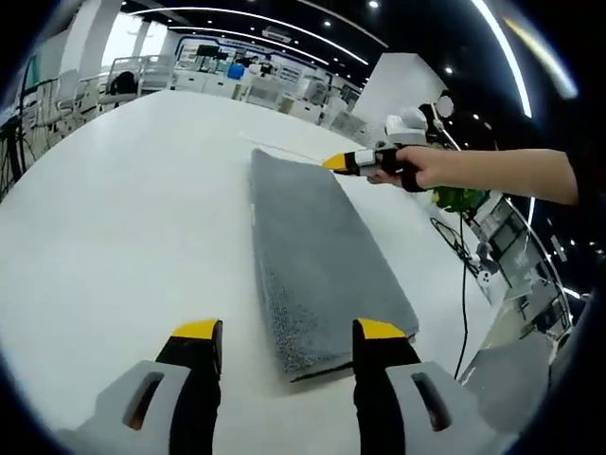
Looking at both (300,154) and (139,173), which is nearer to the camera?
(139,173)

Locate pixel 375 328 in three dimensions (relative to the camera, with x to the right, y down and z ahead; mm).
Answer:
(42, 51, 90)

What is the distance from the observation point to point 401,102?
7.985ft

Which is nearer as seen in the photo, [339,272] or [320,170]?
[339,272]

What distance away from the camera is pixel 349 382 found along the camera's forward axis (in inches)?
5.38

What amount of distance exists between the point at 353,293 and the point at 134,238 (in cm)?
22.4

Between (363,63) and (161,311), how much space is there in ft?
20.783

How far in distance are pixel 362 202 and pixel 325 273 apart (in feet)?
0.940

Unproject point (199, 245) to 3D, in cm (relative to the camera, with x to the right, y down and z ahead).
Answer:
(-9.6, 1.4, 18.3)

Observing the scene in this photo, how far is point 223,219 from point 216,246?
0.043m

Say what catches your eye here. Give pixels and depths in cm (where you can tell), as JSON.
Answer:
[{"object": "folded grey towel", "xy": [317, 261], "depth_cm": 19.9}, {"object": "white desk", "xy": [123, 209]}]

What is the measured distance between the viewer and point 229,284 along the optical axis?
16.8 centimetres

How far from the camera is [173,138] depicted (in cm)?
31.7

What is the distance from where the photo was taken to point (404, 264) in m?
0.316

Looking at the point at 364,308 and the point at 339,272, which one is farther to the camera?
the point at 339,272

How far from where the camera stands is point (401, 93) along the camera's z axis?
240.9 cm

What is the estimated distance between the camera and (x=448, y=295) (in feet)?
1.021

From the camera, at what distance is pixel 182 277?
152 mm
